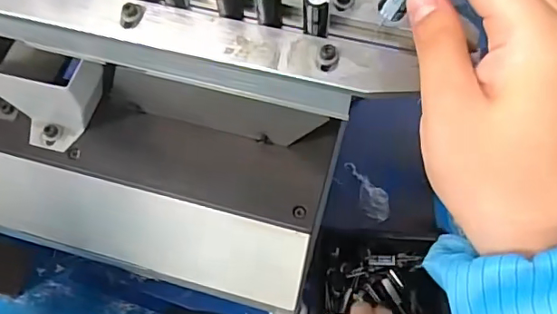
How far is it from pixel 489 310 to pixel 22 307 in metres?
0.935

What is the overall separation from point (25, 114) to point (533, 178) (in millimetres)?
334

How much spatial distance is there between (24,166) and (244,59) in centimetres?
22.5

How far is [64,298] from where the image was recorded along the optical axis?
3.128ft

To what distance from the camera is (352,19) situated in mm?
257

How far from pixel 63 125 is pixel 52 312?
69.2 cm

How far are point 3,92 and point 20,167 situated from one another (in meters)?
0.061

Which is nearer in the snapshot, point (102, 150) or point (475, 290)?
point (475, 290)

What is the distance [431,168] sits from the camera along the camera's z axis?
0.674 feet

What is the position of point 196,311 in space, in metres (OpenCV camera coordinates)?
(-0.077, 0.146, 0.496)

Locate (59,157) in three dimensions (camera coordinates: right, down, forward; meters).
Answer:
(-0.154, 0.000, 0.366)

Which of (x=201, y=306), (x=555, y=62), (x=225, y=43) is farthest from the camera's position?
(x=201, y=306)

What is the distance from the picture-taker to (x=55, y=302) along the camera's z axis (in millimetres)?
948

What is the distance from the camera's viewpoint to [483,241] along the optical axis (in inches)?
7.79

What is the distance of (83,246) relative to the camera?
41.2 cm

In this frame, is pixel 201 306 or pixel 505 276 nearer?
pixel 505 276

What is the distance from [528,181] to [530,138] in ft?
0.048

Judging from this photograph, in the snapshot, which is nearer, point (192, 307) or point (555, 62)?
point (555, 62)

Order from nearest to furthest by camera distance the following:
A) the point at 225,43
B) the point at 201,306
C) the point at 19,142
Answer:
the point at 225,43
the point at 19,142
the point at 201,306

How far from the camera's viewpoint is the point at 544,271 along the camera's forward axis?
17.1cm

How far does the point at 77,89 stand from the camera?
12.68 inches

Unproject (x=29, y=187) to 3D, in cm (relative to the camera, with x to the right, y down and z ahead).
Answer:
(-19.0, 2.3, 39.6)

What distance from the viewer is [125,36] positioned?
26.2cm
